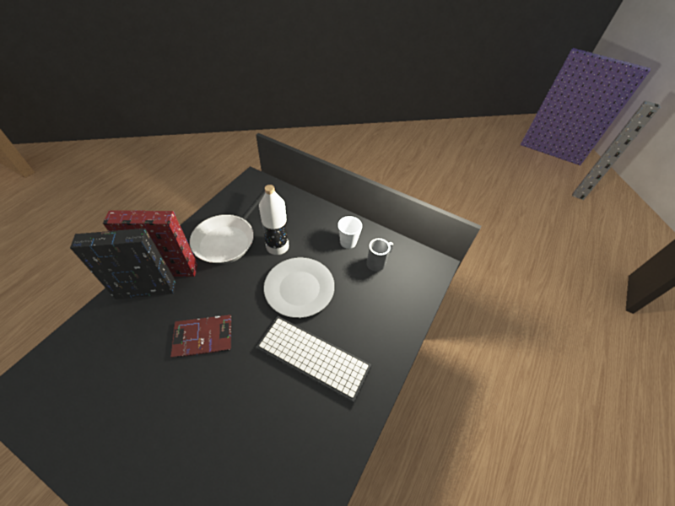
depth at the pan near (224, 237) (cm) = 143
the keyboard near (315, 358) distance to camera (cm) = 114
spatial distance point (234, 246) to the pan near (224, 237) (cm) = 7
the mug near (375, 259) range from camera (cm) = 132
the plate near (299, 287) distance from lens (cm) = 131
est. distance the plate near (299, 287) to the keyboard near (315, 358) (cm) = 28
